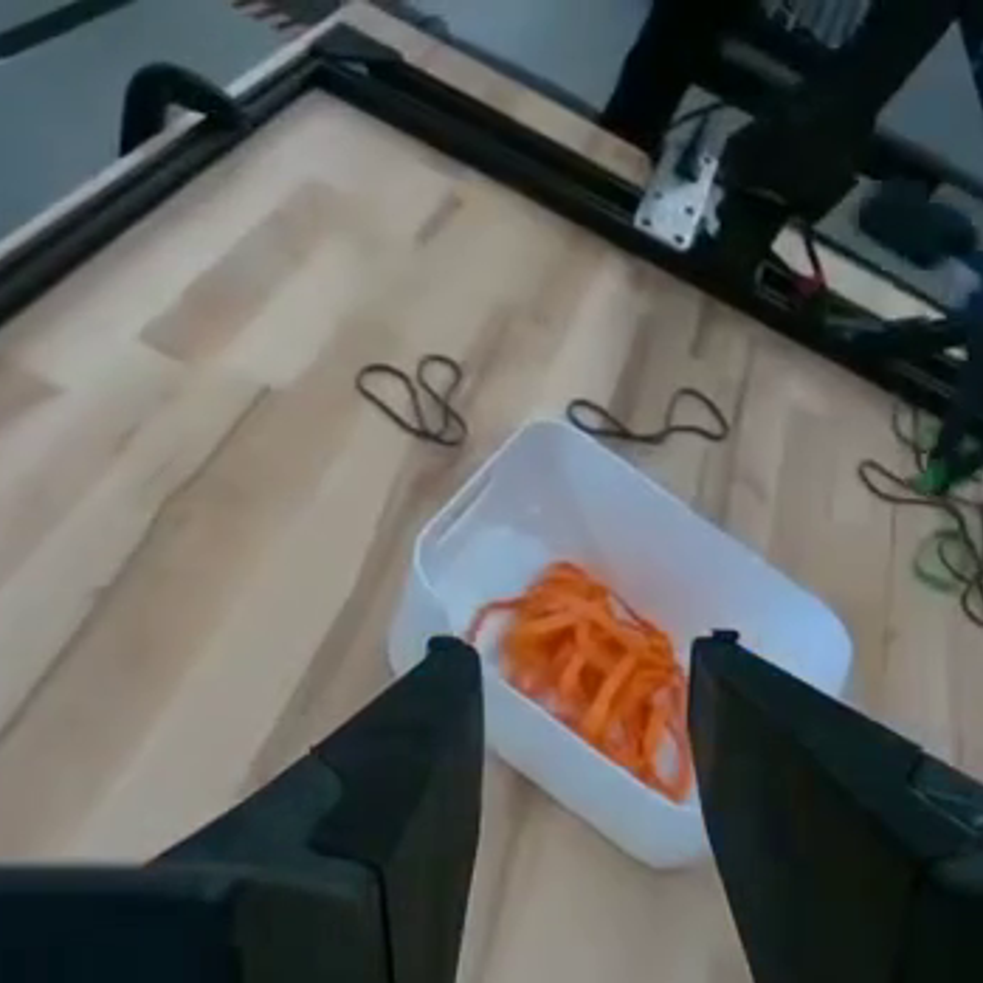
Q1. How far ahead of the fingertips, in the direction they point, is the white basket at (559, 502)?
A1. 367 millimeters

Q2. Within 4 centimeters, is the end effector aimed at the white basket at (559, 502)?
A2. No

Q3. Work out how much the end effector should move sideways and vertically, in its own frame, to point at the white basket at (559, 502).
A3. Right 17 millimeters / down 105 millimeters

